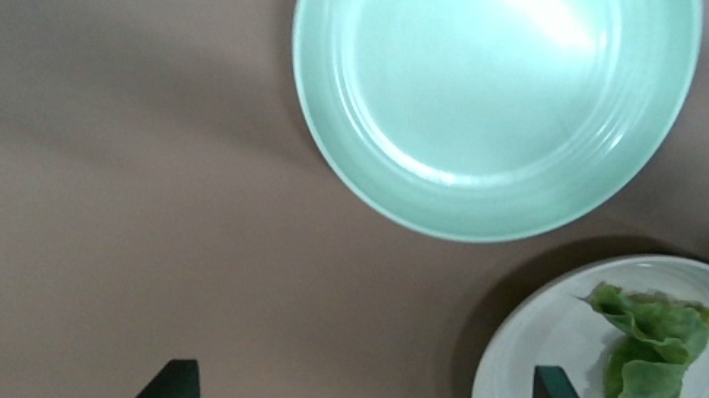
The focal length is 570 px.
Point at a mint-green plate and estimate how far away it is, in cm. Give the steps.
Location: (501, 10)
Opposite edges: (295, 32), (699, 32)
Size in the image = 699 - 295 = 404 px
Actual size ≈ 19.7 cm
Distance from the camera = focal length * actual size / size in the image = 570 * 19.7 / 404 = 27.8 cm
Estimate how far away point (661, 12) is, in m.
0.28
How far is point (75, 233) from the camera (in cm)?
31.7
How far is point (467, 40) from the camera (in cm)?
29.0
